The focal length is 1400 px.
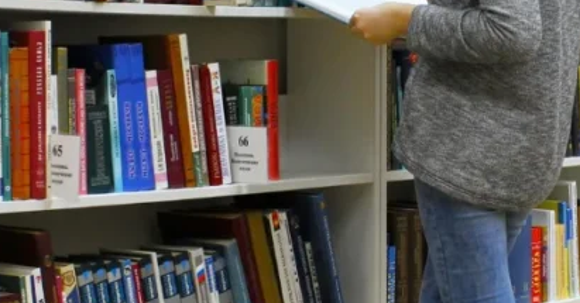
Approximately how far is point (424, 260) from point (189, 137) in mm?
692

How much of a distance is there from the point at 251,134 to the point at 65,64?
0.41 m

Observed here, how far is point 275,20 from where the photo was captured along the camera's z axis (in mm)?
2959

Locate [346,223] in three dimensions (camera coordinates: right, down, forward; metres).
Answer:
(0.11, 0.14, 2.81)

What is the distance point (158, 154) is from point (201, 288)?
274 millimetres

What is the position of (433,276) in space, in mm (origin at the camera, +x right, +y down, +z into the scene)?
(237, 207, 2358)

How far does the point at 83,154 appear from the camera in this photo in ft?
7.60

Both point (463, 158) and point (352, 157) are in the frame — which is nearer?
point (463, 158)

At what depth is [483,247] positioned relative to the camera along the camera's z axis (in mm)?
2224

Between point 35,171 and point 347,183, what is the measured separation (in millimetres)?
735

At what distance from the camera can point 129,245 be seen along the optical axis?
2757 mm

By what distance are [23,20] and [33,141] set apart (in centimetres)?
31

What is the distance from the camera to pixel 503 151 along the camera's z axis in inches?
86.5

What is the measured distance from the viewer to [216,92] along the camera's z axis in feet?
8.19

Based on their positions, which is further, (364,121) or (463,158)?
(364,121)

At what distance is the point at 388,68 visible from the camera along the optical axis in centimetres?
278

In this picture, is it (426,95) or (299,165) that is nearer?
(426,95)

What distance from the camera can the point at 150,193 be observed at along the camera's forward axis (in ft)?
7.80

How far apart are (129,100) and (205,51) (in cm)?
53

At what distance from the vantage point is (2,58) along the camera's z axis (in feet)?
7.09

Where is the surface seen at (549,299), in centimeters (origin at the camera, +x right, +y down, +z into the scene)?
(59, 34, 328)
